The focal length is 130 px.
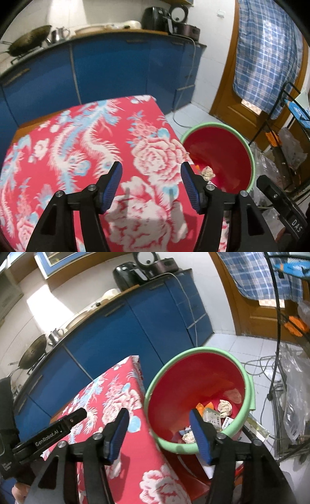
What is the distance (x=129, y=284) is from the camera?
2.760 ft

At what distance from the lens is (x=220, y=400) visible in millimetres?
408

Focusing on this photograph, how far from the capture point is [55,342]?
816 millimetres

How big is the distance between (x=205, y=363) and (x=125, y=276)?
994mm

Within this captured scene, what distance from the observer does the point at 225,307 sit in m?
0.988

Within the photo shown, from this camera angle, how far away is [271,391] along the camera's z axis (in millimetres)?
510

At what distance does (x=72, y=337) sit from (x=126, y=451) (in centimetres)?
67.0

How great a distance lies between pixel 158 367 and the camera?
39.25 inches

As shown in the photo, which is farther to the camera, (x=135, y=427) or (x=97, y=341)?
(x=97, y=341)

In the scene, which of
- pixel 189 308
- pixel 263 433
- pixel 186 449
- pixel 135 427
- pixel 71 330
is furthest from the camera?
pixel 189 308

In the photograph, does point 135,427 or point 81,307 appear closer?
point 135,427

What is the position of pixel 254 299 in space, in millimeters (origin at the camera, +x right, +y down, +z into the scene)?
(798, -637, 672)

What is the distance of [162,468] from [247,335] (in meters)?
1.370

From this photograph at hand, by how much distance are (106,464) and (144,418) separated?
0.170 meters

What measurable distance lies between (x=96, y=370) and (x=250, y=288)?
1293 mm

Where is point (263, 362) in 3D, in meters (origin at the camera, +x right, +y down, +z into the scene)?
(0.832, -0.118, 0.737)

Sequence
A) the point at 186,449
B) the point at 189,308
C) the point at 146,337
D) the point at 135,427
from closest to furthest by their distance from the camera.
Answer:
the point at 186,449
the point at 135,427
the point at 146,337
the point at 189,308

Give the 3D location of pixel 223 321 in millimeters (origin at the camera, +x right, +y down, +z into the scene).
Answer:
(707, -590, 1123)

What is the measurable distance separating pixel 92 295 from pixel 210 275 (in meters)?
1.114

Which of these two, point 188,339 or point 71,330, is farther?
point 188,339

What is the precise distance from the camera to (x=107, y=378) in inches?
17.54

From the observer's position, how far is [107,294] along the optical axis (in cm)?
85.0

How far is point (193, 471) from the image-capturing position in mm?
321
